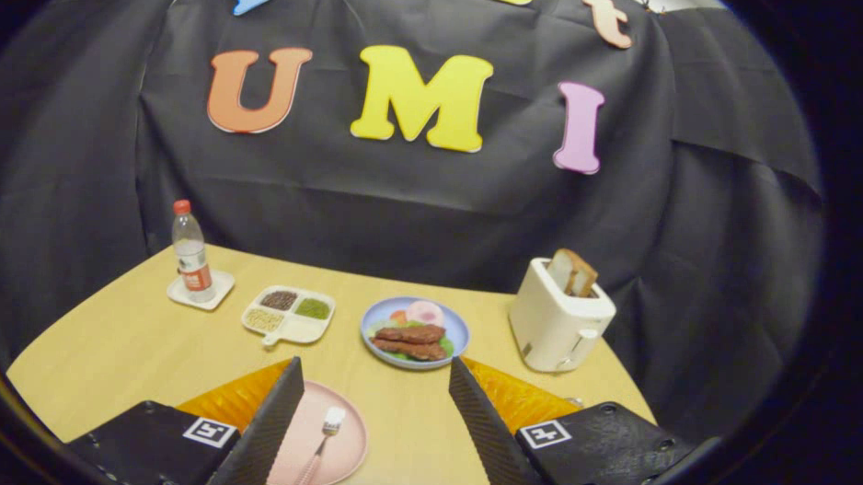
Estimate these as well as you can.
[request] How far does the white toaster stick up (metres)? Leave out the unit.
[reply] 0.167
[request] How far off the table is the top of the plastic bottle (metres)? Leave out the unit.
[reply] 0.228
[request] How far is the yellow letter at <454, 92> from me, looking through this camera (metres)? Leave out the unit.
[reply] 0.685
